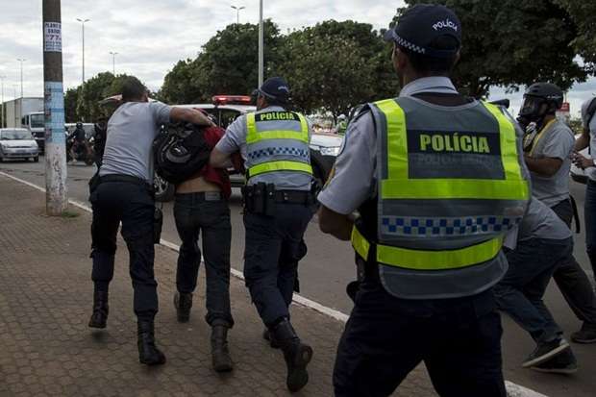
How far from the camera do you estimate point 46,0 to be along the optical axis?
31.8 ft

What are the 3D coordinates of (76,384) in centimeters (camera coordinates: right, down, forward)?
(-129, 108, 373)

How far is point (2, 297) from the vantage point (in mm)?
5355

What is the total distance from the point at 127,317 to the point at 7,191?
10.2 m

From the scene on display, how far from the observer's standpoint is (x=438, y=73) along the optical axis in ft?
7.22

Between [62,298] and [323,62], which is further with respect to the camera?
[323,62]

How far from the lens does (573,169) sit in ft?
36.9

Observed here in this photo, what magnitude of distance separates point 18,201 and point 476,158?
11.5 metres

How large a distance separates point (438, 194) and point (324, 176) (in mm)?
8996

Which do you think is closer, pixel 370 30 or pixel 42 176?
pixel 42 176

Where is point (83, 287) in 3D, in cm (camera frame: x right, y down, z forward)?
(-192, 80, 572)

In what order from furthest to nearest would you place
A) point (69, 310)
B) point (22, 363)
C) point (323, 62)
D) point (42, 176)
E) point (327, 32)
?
1. point (327, 32)
2. point (323, 62)
3. point (42, 176)
4. point (69, 310)
5. point (22, 363)

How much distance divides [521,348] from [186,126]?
2.80 m

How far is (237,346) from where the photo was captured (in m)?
4.41

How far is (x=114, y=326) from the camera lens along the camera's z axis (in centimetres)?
472

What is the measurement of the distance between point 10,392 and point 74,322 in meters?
1.19

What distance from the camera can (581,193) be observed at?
14.1 metres

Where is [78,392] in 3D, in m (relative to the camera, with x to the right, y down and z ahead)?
(-1.24, 1.10, 3.62)

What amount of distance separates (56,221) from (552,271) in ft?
24.4

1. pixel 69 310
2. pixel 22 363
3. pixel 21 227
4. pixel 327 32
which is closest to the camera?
pixel 22 363

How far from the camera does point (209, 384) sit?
3762mm

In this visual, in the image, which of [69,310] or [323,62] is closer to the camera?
[69,310]

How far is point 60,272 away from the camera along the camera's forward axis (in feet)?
20.6
